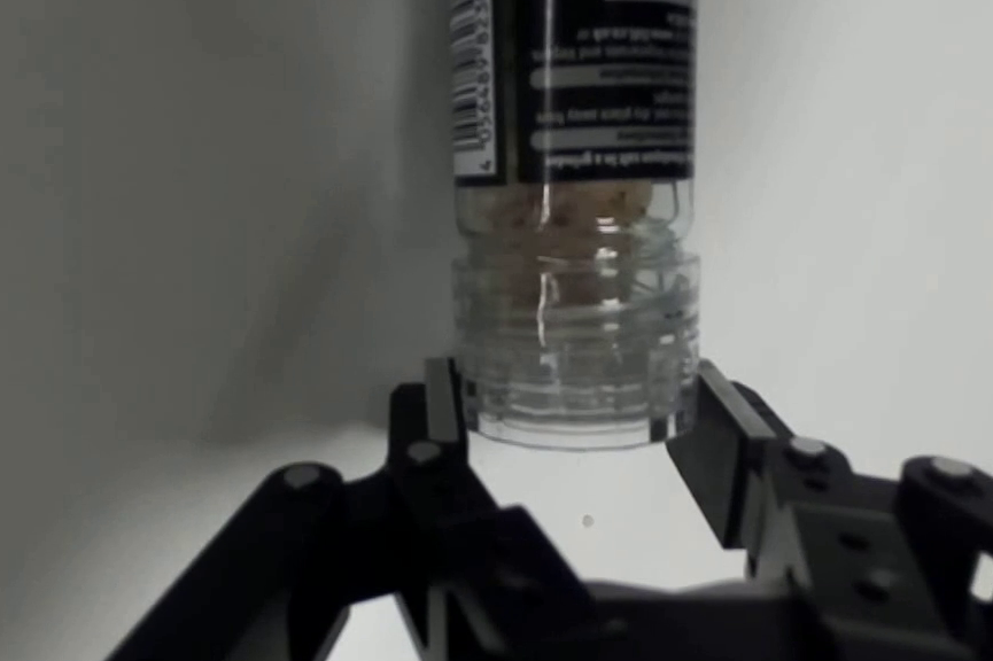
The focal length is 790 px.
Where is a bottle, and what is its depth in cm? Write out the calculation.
Position in the image: (574, 45)
Edges: (453, 178), (692, 177)
Span in the image = √((692 − 453)² + (178 − 177)²) = 239 px
True span ≈ 3.9 cm
Depth = focal length × true span ÷ span in the image = 790 × 3.9 ÷ 239 = 12.9 cm
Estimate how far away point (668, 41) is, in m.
0.121
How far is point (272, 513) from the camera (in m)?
0.111
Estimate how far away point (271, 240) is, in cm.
14.5
